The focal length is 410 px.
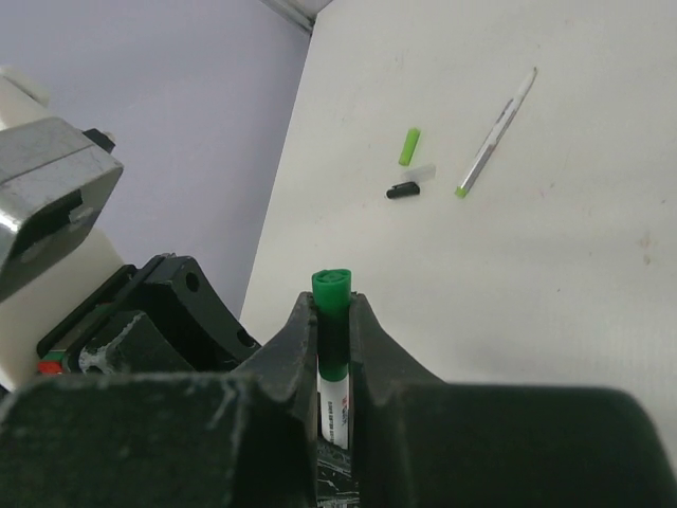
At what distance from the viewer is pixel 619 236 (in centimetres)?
27.9

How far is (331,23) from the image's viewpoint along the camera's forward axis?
726 millimetres

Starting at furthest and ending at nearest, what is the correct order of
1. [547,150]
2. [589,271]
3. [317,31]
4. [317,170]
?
[317,31] > [317,170] > [547,150] > [589,271]

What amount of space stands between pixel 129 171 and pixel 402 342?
51.3 cm

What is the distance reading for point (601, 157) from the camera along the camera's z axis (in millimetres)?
303

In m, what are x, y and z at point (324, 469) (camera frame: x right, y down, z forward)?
(-0.006, 0.079, 0.152)

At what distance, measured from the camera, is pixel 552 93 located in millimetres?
349

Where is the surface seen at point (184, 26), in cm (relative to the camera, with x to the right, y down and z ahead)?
(-26.8, -39.6, 70.3)

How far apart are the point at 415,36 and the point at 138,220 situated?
492 millimetres

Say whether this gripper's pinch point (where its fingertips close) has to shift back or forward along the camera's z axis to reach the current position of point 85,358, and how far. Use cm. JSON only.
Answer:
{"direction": "back", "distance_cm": 3.5}

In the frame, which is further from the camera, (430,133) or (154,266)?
(430,133)

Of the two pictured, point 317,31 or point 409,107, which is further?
point 317,31

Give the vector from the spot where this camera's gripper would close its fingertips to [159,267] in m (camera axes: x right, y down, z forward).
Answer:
(-0.065, -0.014, 0.002)

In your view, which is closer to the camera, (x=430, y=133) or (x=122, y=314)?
(x=122, y=314)

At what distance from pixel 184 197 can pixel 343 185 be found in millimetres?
308

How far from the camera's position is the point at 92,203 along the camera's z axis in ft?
0.39

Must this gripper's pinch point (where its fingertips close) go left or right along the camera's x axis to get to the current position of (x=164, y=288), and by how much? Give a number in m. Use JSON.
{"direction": "left", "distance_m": 0.060}

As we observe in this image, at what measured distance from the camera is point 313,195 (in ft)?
1.98

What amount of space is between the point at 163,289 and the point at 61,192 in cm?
5.2

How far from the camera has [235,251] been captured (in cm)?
75.8

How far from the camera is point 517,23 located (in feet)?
1.31

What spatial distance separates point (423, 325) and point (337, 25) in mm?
568

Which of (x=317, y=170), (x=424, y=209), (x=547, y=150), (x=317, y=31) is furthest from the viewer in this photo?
(x=317, y=31)

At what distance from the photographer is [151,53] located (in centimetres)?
66.8

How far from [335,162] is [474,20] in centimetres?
24.0

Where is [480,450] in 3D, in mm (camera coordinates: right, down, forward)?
(11, 15, 31)

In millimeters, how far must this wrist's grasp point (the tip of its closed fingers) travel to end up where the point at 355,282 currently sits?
327
